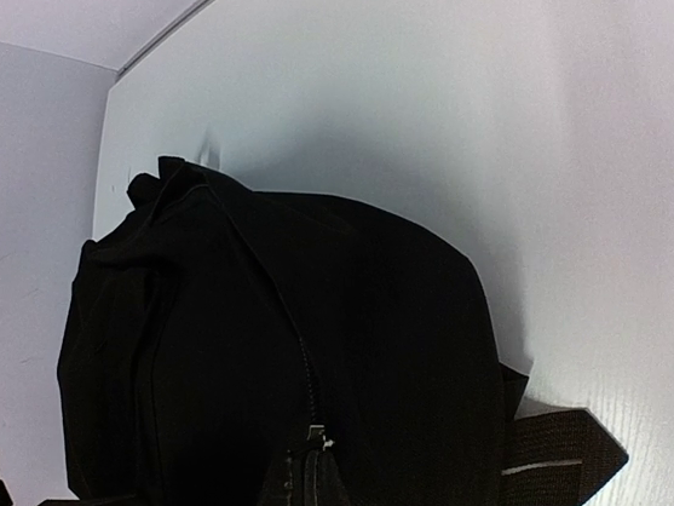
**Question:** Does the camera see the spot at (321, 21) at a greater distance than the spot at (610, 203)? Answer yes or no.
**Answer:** yes

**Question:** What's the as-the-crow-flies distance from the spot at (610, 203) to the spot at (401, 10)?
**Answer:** Around 189 mm, point to point.

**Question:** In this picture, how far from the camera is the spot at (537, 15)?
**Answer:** I'd say 196 mm.

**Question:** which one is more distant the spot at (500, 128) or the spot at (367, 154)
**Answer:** Probably the spot at (367, 154).

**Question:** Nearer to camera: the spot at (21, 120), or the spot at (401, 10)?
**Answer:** The spot at (401, 10).

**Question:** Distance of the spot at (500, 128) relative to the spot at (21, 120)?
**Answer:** About 707 mm.

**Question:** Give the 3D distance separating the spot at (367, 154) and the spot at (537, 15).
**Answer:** That's roughly 142 mm.

